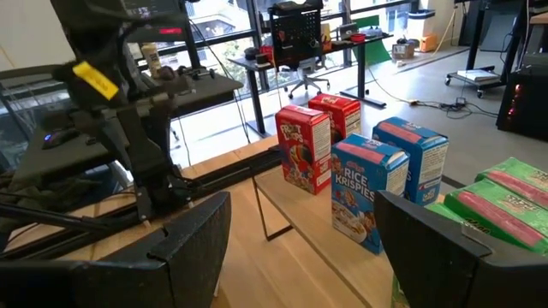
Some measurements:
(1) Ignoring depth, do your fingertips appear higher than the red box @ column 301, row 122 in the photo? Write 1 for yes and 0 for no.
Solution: 0
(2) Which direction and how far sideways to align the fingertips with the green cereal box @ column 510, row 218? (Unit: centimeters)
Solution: right 14.6 cm
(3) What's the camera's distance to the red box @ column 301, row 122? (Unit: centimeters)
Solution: approximately 38.6 cm
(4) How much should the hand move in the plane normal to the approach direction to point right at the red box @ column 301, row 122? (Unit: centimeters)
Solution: right 1.9 cm, down 3.9 cm
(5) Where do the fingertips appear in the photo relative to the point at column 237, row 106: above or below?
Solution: below
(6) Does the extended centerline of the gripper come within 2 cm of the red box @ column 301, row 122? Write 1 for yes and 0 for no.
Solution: 0
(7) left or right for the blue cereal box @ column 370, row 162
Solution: right
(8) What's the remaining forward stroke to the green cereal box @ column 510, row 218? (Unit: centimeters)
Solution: approximately 6.4 cm
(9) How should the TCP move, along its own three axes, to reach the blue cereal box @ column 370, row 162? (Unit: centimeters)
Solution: right 7.9 cm, down 4.9 cm, forward 16.0 cm
